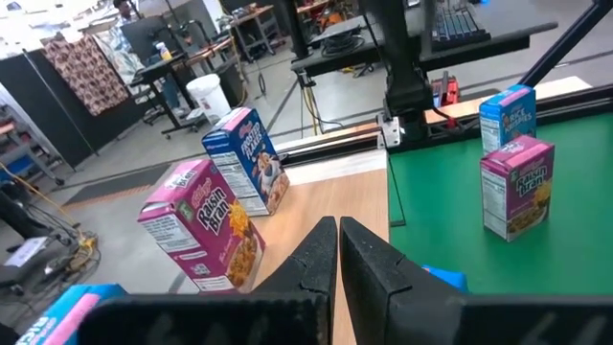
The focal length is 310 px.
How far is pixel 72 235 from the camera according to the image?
8.993ft

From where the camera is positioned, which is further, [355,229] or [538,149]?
[538,149]

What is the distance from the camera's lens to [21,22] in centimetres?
420.3

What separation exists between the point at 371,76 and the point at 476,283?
359.2 centimetres

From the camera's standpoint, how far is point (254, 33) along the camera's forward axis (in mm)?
5579

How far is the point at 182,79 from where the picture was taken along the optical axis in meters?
3.948

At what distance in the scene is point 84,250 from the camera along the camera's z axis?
256.4cm

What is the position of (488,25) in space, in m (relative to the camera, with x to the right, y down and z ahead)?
(0.558, -0.468, 0.958)

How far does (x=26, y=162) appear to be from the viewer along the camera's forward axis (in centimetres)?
387.3

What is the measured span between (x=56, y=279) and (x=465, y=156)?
2.975 m

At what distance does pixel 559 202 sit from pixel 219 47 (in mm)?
4606

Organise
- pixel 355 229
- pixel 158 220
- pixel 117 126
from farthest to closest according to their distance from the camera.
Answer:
pixel 117 126 > pixel 158 220 > pixel 355 229

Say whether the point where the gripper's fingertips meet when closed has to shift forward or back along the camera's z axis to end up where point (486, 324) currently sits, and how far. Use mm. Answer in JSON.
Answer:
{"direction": "back", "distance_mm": 74}

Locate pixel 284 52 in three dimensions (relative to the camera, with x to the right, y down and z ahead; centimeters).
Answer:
(-44.6, -226.1, 568.6)

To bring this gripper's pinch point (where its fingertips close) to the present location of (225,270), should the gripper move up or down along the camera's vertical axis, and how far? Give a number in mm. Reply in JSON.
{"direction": "down", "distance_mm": 65}

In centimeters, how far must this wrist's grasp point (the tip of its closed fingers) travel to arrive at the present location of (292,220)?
26.6

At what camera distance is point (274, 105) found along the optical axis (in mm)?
3927

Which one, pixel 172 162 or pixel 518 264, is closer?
pixel 518 264

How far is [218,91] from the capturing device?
3684mm

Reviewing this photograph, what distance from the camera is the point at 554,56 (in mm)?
516

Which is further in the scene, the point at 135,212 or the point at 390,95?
the point at 135,212

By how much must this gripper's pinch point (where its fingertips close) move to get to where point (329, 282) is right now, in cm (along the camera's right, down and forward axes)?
(-0.6, 0.3, -4.7)

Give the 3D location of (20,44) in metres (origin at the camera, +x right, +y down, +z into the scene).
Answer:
(-3.891, -1.763, 4.149)

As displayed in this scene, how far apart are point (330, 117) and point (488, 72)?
1464 mm

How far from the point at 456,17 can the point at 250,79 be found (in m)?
4.485

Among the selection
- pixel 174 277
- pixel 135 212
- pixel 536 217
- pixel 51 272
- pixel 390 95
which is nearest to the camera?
pixel 536 217

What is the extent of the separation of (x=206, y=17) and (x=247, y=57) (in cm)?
89.4
